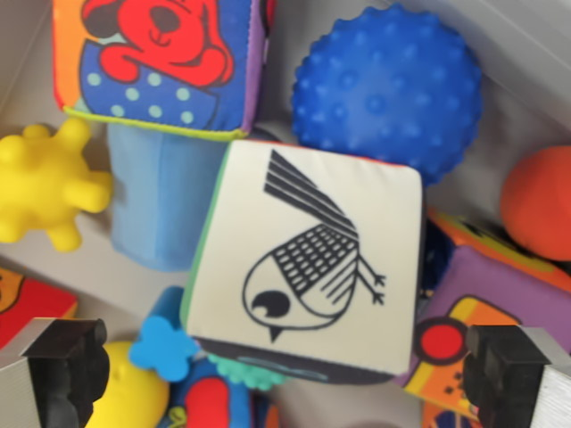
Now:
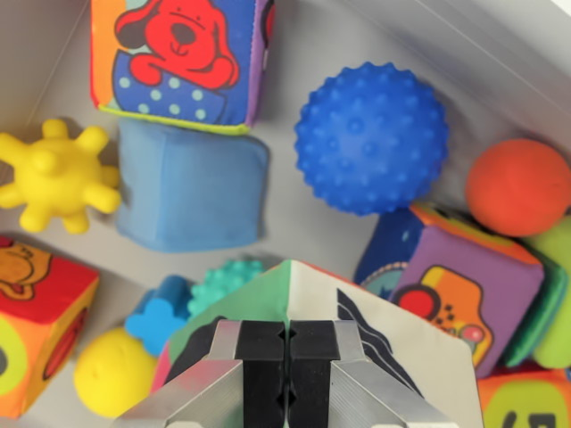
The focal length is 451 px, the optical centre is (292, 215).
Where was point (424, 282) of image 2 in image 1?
[452, 315]
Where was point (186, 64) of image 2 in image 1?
[169, 56]
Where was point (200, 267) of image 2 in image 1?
hidden
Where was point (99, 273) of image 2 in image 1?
[79, 298]
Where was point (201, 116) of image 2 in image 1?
[187, 119]
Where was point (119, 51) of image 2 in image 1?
[86, 41]
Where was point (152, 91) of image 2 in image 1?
[127, 89]
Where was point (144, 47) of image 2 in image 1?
[118, 36]
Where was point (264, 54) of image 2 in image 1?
[264, 45]
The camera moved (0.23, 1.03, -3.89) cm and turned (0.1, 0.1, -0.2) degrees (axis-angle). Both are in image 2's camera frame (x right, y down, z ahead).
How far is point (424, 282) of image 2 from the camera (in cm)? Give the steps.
Match in image 1: (452, 315)
Lens distortion: small
With the camera's turn undone = (452, 315) rotated by (-0.1, -0.1, 0.2) degrees = (451, 316)
Disparity in y = 316 − 282 = 34 px
Pixels from centre = 316 − 215 = 101 px
Depth = (focal length × move down − pixels from centre × move ahead) / disparity = (451 × 1.03 − 101 × (-3.89)) / 34 = (464.53 − (-392.89)) / 34 = 857.42 / 34 = 25.2 cm
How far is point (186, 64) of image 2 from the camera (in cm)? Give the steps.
Match in image 1: (169, 56)
Lens distortion: small
With the camera's turn undone = (169, 56) rotated by (-0.1, -0.1, 0.2) degrees = (169, 56)
Disparity in x = 169 − 186 = -17 px
Pixels from centre = 169 − 292 = -123 px
Depth = (focal length × move right − pixels from centre × move ahead) / disparity = (451 × 0.23 − (-123) × (-3.89)) / (-17) = (103.73 − 478.47) / (-17) = -374.74 / (-17) = 22.0 cm
